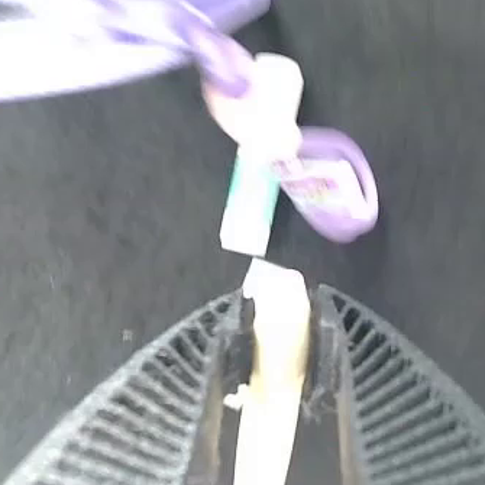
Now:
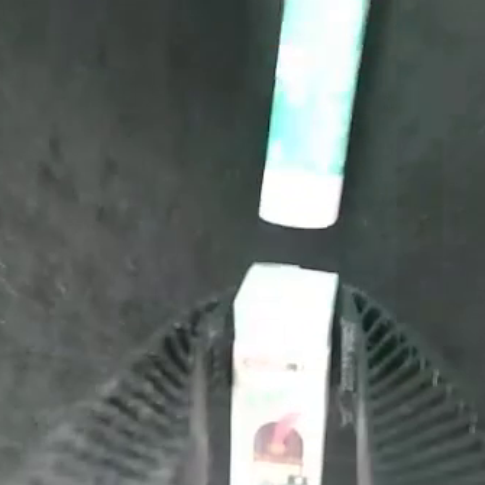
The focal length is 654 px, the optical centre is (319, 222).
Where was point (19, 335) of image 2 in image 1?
[51, 314]
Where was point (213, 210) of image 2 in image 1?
[195, 233]
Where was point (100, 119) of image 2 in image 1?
[130, 171]
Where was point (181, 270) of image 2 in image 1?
[169, 272]
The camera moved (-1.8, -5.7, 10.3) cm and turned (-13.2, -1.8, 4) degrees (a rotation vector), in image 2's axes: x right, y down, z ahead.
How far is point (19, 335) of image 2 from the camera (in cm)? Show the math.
Match in image 1: (51, 314)
Lens distortion: small
Without the rotation = (51, 314) rotated by (13.2, 1.8, -4) degrees = (79, 180)
Parallax in y = 180 - 335 = -155 px
Pixels from centre = 180 - 222 = -42 px
Depth = (focal length * move down - pixels from centre * move ahead) / parallax = (654 * (-5.7) - (-42) * 10.3) / (-155) = (-3727.8 - (-432.6)) / (-155) = -3295.2 / (-155) = 21.3 cm
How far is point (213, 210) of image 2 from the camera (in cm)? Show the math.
Match in image 1: (195, 233)
Lens distortion: small
Without the rotation = (195, 233) rotated by (13.2, 1.8, -4) degrees = (210, 89)
Parallax in y = 89 - 210 = -121 px
Pixels from centre = 89 - 222 = -133 px
Depth = (focal length * move down - pixels from centre * move ahead) / parallax = (654 * (-5.7) - (-133) * 10.3) / (-121) = (-3727.8 - (-1369.9)) / (-121) = -2357.9 / (-121) = 19.5 cm
